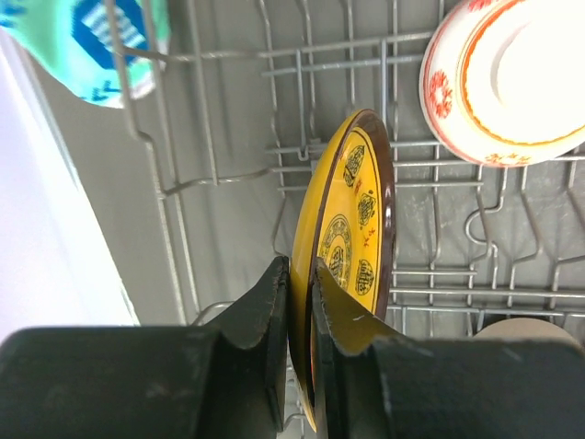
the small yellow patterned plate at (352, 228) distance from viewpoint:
0.207m
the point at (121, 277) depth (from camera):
0.364m
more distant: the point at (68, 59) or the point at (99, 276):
The point at (99, 276)
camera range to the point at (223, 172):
0.301m
